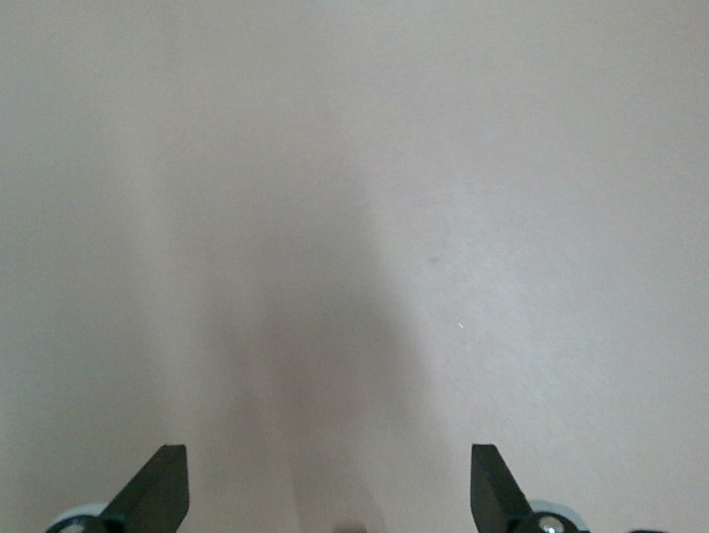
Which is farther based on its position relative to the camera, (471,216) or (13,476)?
(13,476)

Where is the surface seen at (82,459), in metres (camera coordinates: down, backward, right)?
(0.130, -0.323, -0.184)

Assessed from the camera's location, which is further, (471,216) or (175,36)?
(175,36)

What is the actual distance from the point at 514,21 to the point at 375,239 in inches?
6.52

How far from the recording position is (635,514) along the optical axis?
28.2 centimetres

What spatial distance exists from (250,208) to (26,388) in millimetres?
198

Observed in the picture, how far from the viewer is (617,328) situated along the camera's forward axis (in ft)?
0.950

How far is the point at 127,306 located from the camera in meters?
0.326

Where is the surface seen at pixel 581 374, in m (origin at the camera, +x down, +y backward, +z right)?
(0.066, -0.291, 0.139)

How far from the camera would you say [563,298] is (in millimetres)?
294

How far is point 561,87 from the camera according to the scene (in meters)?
0.301

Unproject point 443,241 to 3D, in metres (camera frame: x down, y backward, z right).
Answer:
(-0.016, -0.305, 0.057)

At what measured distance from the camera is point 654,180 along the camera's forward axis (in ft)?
0.956

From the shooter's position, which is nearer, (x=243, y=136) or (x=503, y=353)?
(x=503, y=353)

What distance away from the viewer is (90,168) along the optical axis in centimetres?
33.2

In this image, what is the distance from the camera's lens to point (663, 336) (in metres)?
0.286

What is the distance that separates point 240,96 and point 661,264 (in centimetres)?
28.9

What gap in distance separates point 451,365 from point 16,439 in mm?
298

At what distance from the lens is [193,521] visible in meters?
0.313

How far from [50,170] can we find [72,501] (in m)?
0.226

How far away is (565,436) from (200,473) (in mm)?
234
